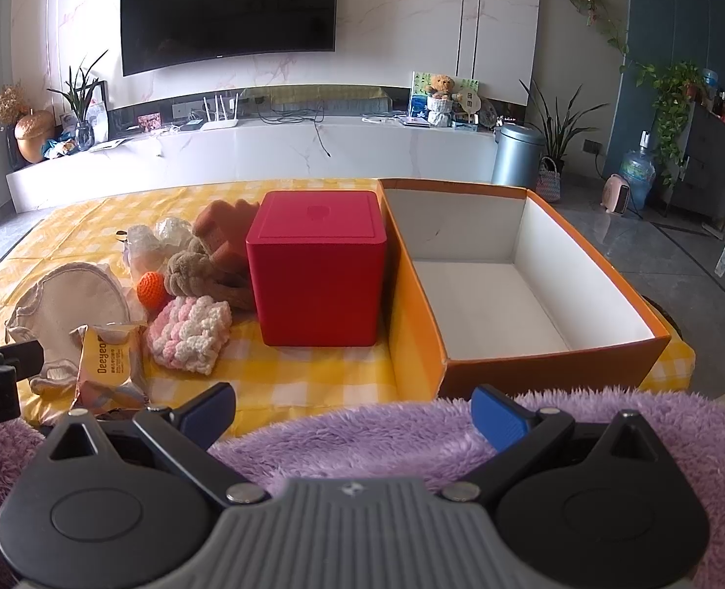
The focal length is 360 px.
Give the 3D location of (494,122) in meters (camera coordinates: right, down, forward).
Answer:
(0.762, -0.995, 1.865)

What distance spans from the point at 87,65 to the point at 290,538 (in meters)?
2.560

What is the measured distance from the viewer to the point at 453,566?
0.039 meters

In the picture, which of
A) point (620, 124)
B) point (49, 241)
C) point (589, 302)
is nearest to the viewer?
point (589, 302)

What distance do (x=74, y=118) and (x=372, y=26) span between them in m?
1.874

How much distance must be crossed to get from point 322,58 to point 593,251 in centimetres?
187.7

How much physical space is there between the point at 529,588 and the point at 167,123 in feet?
7.692

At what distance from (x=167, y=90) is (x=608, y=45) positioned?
278.7 centimetres

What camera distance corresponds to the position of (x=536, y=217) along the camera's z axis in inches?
17.03

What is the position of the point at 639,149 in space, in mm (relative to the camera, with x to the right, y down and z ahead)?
(2059, -1086, 2001)

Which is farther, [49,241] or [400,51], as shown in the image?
[400,51]

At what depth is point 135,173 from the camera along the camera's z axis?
1672 mm

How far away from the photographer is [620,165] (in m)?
2.078

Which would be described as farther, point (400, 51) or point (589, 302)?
point (400, 51)

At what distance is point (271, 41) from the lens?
4.952ft

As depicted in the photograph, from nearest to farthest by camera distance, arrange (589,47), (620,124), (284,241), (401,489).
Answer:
(401,489), (284,241), (589,47), (620,124)

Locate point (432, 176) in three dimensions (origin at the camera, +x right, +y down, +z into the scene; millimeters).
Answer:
(381, -635, 1893)

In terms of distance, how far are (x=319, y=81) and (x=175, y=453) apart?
2085 millimetres

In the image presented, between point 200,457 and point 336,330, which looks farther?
point 336,330

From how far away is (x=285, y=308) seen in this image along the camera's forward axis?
0.330m

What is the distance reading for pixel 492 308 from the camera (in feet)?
1.391

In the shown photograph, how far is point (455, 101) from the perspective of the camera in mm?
1792

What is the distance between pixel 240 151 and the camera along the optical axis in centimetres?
170.6
